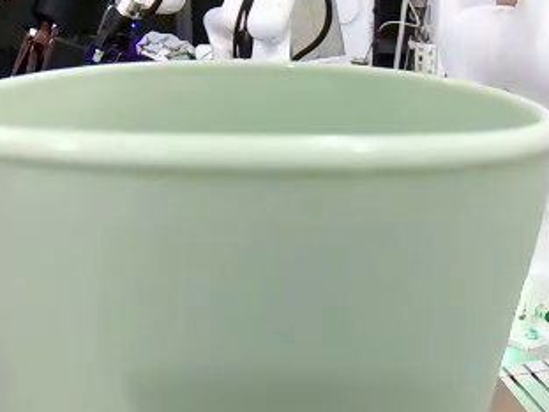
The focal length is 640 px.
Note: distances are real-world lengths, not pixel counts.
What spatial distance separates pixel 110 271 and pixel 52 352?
1.4 cm

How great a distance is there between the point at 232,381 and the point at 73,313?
0.055ft

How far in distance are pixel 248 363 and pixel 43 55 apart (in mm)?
510

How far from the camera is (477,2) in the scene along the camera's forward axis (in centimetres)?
411.3

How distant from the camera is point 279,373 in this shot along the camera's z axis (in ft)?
0.196

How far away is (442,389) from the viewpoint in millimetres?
68

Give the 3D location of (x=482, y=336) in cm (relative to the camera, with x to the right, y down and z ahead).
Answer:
(2.4, 1.4, 6.9)

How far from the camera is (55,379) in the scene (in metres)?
0.064

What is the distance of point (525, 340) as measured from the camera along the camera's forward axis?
72.8cm

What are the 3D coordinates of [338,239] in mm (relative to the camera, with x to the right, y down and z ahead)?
(6, 3, 55)

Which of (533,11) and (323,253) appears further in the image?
(533,11)

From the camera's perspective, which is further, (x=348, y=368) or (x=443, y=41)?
(x=443, y=41)

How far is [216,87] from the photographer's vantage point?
0.128 metres

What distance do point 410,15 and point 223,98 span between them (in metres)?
4.913

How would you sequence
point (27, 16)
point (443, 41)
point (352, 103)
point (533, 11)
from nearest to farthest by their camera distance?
point (352, 103), point (27, 16), point (533, 11), point (443, 41)

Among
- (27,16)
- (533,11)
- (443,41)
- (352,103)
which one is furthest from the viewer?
(443,41)

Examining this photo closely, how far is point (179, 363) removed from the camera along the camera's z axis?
0.059 metres

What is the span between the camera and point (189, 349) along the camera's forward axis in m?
0.059

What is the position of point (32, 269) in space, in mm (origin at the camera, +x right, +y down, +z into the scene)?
(-23, 6, 59)

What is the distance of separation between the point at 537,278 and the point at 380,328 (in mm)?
747

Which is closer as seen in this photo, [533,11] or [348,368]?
[348,368]

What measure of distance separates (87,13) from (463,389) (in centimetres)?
50.3

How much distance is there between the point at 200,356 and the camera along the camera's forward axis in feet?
0.193
